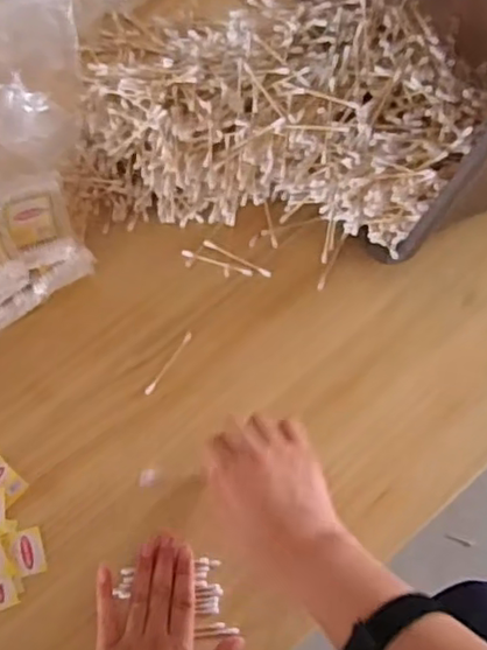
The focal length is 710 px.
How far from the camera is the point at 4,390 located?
0.633m

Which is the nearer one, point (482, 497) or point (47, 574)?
point (47, 574)

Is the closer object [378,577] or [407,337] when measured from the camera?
[378,577]

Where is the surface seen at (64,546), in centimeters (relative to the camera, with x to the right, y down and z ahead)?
(-15.0, 18.7, 56.6)

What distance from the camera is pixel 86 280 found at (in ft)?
2.252

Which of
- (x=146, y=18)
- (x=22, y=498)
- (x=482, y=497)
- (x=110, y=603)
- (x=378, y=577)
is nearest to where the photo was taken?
(x=378, y=577)

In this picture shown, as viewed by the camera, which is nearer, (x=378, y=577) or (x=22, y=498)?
(x=378, y=577)

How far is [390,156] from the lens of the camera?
24.74 inches

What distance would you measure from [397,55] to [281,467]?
38.0 centimetres

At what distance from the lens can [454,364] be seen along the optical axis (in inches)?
25.80

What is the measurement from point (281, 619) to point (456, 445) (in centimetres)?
20.9

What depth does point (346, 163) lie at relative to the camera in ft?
2.140

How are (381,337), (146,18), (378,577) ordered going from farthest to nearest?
(146,18) → (381,337) → (378,577)

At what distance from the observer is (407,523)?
0.588 meters

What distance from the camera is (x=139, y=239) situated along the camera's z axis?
0.707 metres

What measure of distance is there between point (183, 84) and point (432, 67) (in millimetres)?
216

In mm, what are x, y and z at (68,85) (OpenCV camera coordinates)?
(-184, -246, 756)

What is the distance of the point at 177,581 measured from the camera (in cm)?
54.7

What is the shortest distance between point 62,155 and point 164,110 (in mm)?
126

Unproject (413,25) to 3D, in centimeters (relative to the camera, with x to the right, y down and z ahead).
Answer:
(14.7, -26.3, 69.6)

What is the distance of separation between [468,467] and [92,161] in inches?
17.65

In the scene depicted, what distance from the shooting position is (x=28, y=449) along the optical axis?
604 millimetres

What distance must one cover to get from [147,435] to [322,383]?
0.536ft
